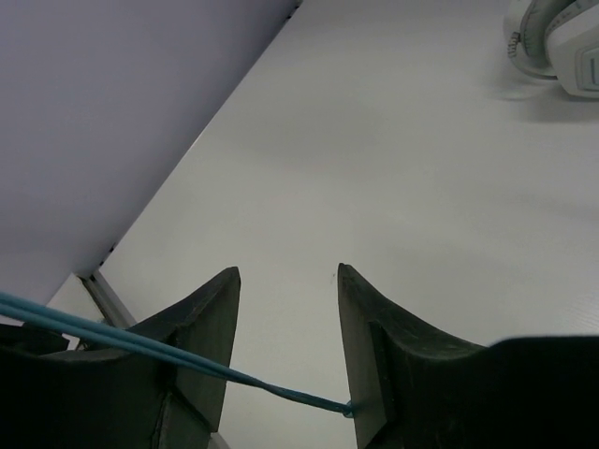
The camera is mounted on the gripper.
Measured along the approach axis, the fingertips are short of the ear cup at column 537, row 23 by 256 mm.
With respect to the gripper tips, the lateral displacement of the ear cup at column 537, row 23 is 211 mm right.
